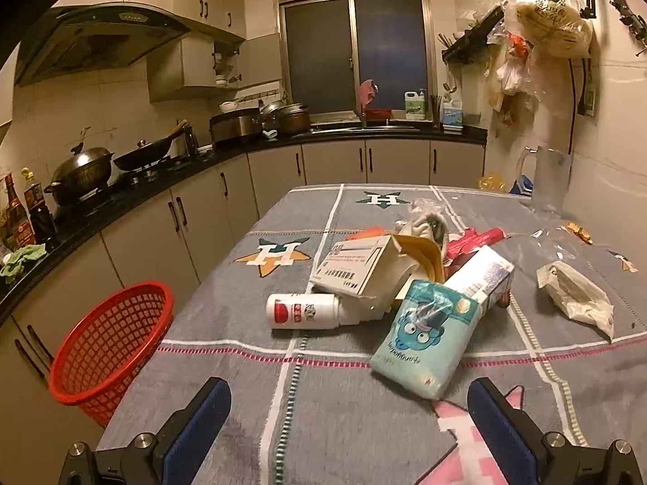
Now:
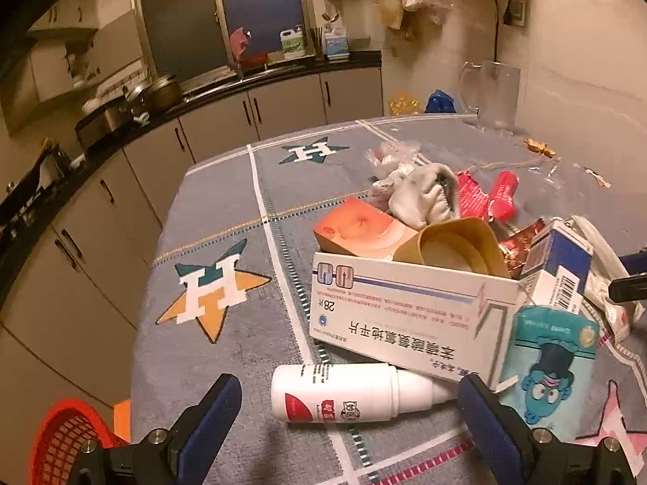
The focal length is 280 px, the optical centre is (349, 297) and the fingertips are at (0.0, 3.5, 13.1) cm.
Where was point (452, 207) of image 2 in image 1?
[441, 244]
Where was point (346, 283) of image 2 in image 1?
[338, 254]
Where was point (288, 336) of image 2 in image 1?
[303, 286]
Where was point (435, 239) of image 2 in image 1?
[407, 251]
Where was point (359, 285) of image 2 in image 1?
[341, 252]
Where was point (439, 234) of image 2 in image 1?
[404, 245]
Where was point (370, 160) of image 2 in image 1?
[408, 209]
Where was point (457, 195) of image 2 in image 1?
[450, 238]
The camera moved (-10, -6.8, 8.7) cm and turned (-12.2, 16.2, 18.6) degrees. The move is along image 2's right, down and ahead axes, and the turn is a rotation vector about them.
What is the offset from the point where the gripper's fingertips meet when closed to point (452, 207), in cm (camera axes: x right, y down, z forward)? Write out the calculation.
Match in image 1: (441, 244)
Lens distortion: small
Without the rotation = (441, 244) rotated by (12.2, -16.2, -18.6) degrees = (331, 168)
Parallax in x = 331 - 452 = -121 px
Pixels from centre = 331 - 349 = -18 px
Depth = (focal length * move right - pixels from centre * move ahead) / parallax = (280 * (-10) - (-18) * 8.7) / (-121) = (-2800 - (-156.6)) / (-121) = -2643.4 / (-121) = 21.8 cm
Right of the camera ~ 8.7 cm
Down from the camera ~ -7.7 cm
From the fingertips = (right, down, depth) - fingertips = (8.7, -7.7, 21.8) - (0.0, 3.5, 13.1) = (8.7, -11.2, 8.7) cm
Is that point where the fingertips would close? no
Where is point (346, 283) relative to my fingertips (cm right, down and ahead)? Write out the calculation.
Match in image 1: (338, 254)
Lens distortion: small
Without the rotation = (338, 254) rotated by (12.2, -16.2, -18.6) degrees = (228, 206)
Parallax in x = 228 - 346 = -118 px
Pixels from centre = 228 - 349 = -121 px
Depth = (focal length * move right - pixels from centre * move ahead) / parallax = (280 * (-10) - (-121) * 8.7) / (-118) = (-2800 - (-1052.7)) / (-118) = -1747.3 / (-118) = 14.8 cm
Right of the camera = (x - centre x) * depth / focal length = (346 - 349) * 14.8 / 280 = -0.2 cm
Down from the camera = (y - centre y) * depth / focal length = (283 - 297) * 14.8 / 280 = -0.7 cm
From the fingertips = (right, down, depth) - fingertips = (-0.2, -0.7, 14.8) - (0.0, 3.5, 13.1) = (-0.2, -4.2, 1.7) cm
Is that point where the fingertips would close? no
